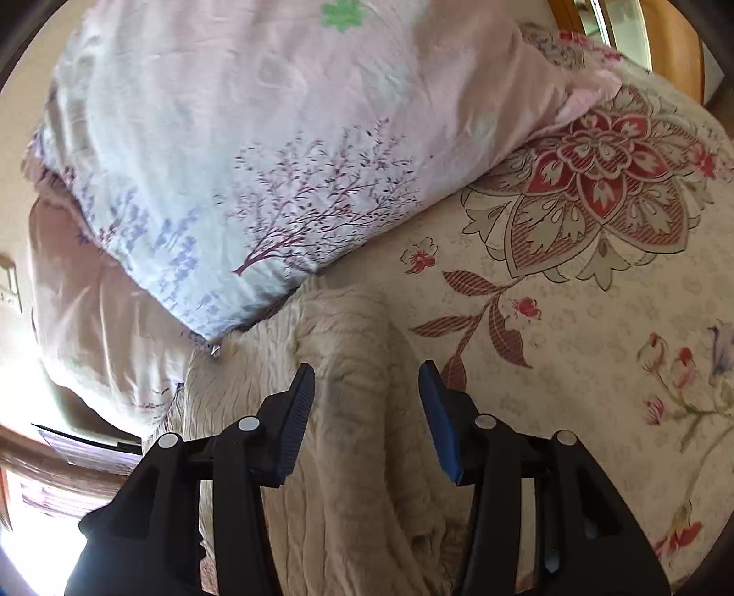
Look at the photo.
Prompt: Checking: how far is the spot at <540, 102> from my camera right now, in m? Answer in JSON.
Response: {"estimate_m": 0.117}

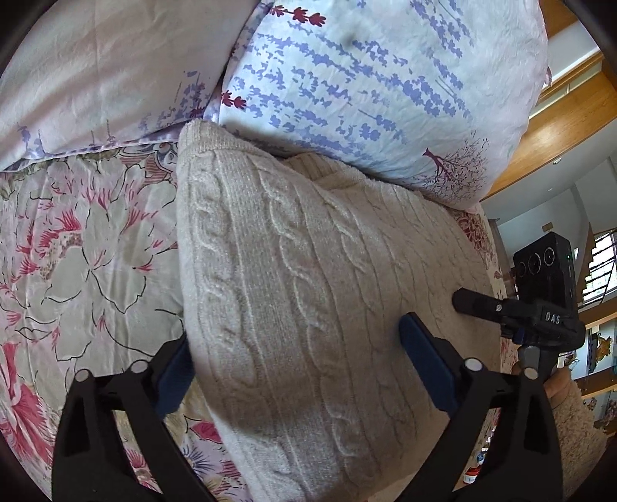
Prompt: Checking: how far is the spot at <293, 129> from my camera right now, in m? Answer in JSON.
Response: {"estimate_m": 0.130}

